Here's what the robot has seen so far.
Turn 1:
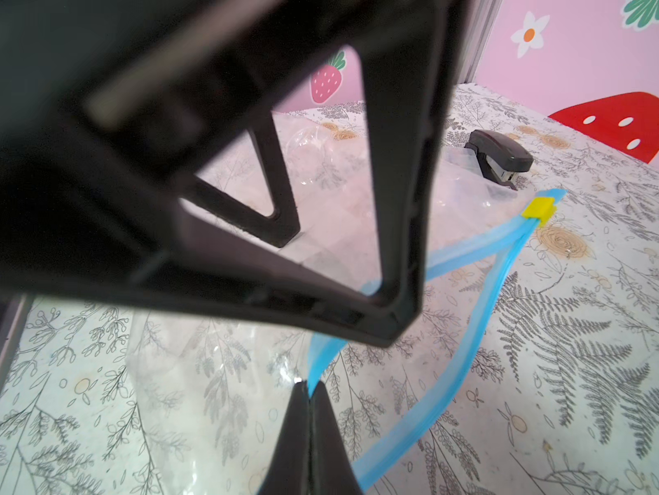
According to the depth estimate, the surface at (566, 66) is 48.1 centimeters from the camera.
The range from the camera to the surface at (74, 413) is 16.4 centimeters.
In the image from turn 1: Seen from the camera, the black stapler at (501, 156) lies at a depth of 31.6 centimeters.
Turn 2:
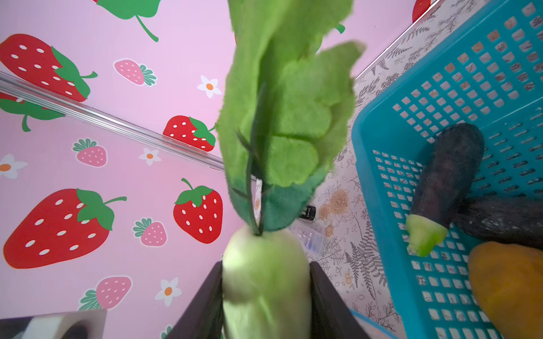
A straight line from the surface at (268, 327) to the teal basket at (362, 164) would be 19.5 centimeters long.
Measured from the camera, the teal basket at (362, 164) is 22.0 centimeters away.
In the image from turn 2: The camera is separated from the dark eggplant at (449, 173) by 18.3 centimeters.
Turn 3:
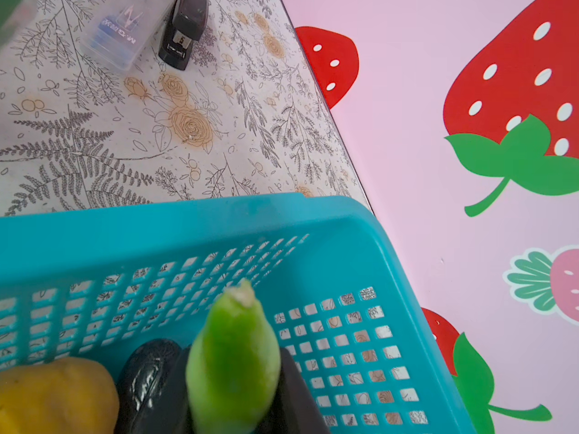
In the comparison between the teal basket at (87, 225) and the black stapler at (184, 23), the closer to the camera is the teal basket.
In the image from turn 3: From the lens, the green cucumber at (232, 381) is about 6.9 centimeters away.
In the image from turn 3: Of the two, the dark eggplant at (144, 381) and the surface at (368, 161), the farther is the surface at (368, 161).
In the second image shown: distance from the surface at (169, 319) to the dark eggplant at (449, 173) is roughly 65.0 centimeters
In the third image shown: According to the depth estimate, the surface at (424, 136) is 41.5 centimeters from the camera.
